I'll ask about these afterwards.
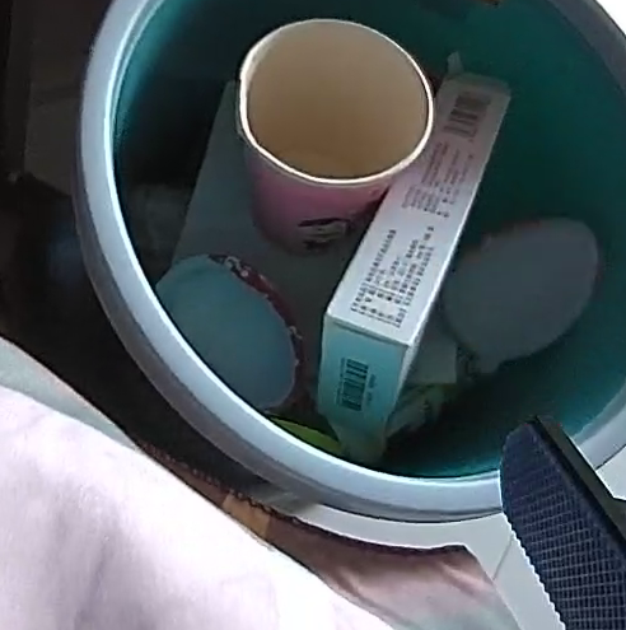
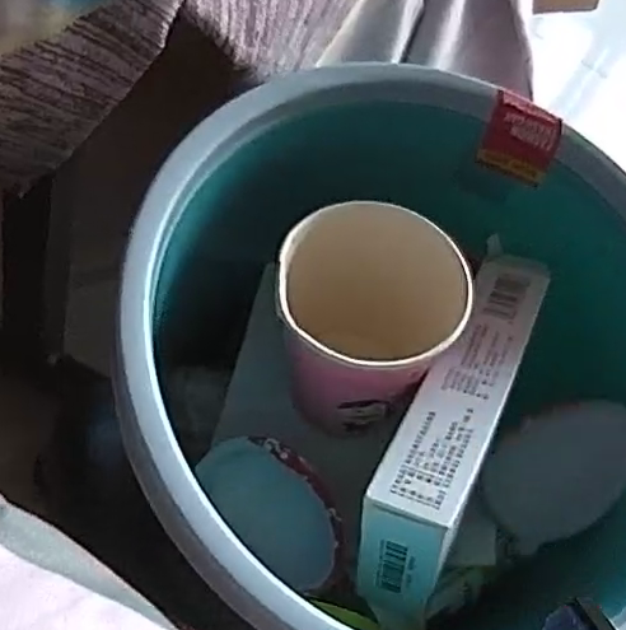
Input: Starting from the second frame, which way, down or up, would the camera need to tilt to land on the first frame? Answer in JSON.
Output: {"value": "down"}
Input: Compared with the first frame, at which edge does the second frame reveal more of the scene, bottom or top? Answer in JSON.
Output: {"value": "top"}
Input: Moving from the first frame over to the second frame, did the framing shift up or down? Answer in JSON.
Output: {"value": "up"}
